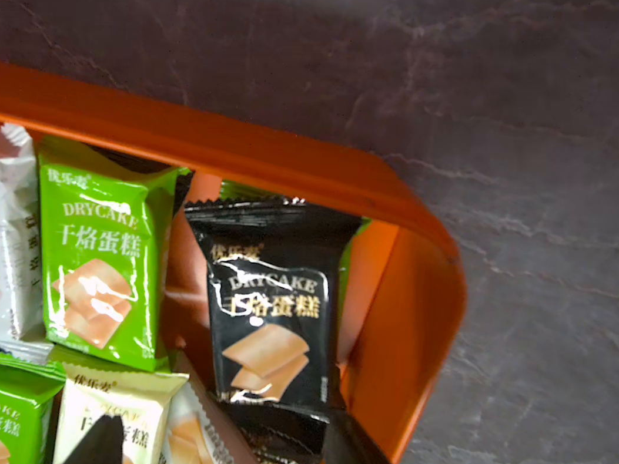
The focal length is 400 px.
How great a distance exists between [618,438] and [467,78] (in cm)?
15.8

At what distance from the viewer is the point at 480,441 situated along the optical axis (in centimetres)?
20.1

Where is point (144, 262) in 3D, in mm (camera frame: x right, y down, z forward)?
(-57, 10, 128)

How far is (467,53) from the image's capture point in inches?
5.58

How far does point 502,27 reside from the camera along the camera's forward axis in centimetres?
14.0

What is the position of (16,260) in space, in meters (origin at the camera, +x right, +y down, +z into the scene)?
(-0.104, 0.010, 0.122)

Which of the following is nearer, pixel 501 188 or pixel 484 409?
pixel 501 188

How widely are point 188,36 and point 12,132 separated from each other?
68 millimetres

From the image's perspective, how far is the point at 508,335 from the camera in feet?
0.595

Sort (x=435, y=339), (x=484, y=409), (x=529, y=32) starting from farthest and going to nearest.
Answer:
(x=484, y=409), (x=529, y=32), (x=435, y=339)

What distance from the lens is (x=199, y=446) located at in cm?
15.7

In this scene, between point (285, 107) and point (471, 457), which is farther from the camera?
point (471, 457)

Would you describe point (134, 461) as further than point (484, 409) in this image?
No

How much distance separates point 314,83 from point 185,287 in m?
0.093

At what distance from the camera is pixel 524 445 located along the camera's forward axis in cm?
20.3

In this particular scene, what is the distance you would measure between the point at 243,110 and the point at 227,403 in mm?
110

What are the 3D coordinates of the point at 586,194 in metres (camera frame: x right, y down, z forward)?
(0.092, -0.013, 0.162)

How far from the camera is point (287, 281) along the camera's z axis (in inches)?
5.14

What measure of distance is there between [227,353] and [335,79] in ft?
0.320

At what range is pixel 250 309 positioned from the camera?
0.134 m

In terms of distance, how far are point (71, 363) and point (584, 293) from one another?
198 millimetres

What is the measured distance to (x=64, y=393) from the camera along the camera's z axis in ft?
0.487

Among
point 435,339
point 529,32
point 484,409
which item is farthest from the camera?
point 484,409
